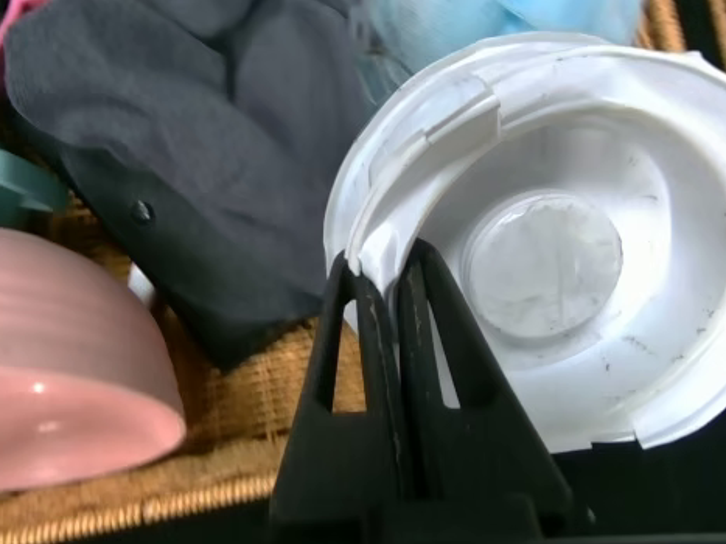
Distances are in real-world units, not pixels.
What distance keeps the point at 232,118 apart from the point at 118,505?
0.153 m

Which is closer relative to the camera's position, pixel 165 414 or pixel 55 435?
pixel 165 414

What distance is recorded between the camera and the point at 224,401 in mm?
252

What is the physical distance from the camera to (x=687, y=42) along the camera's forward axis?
30.4 cm

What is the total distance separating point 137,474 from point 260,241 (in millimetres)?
130

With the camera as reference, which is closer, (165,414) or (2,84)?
(165,414)

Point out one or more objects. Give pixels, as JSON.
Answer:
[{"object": "white lid", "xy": [585, 241]}]

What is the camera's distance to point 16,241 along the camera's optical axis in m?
0.160

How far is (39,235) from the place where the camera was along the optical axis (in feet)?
0.773

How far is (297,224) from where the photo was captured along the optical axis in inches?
7.54

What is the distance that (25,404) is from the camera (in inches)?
8.82

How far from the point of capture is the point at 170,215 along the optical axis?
186mm

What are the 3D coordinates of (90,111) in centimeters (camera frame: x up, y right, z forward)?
(5.7, -9.6, 17.3)

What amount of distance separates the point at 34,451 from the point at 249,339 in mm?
109

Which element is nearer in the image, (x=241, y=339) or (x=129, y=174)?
(x=129, y=174)

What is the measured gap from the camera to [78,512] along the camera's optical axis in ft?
0.629

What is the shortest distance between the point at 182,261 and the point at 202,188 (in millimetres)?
37

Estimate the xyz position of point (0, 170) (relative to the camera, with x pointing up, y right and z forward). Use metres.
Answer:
(0.037, -0.130, 0.174)
